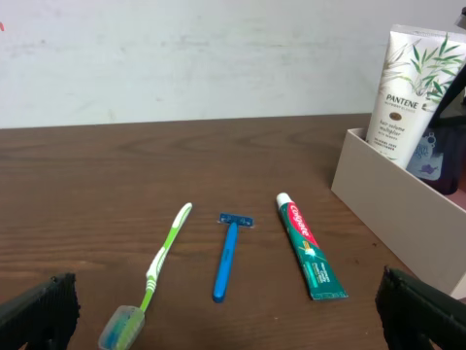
If depth is the z coordinate along the optical axis, pointing away from the lens, is the depth of the green toothbrush @ [125, 324] lower than that of the blue razor @ [235, 220]?
Yes
If a depth cutoff kept only the closer of the blue razor @ [235, 220] and the green toothbrush @ [125, 324], would the blue razor @ [235, 220] be kept?
No
If a box is put right beside the white tube @ [427, 52] on its right-hand side in the picture, is it horizontally closer to the green toothbrush @ [125, 324] than the white tube @ [427, 52] is?
No
Which direction, left or right in the image, do you nudge the green toothbrush @ [125, 324] to move it nearer the white tube @ [427, 52]?
Right
If the robot collected items in top-down order as shown in the photo, which of the green toothbrush @ [125, 324] or the blue razor @ [235, 220] would be collected later?
The green toothbrush
